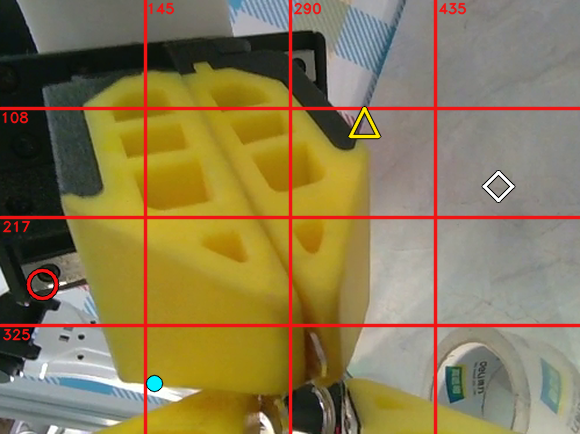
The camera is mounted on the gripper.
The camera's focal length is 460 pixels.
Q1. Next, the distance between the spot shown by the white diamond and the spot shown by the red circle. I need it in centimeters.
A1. About 38.2 cm.

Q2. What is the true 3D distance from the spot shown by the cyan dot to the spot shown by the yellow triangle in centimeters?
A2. About 73.2 cm.

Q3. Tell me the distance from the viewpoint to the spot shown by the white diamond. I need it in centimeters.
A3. About 40.7 cm.

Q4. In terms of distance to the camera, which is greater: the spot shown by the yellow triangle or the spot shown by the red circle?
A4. The spot shown by the yellow triangle.

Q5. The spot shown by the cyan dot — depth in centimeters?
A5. About 7.1 cm.

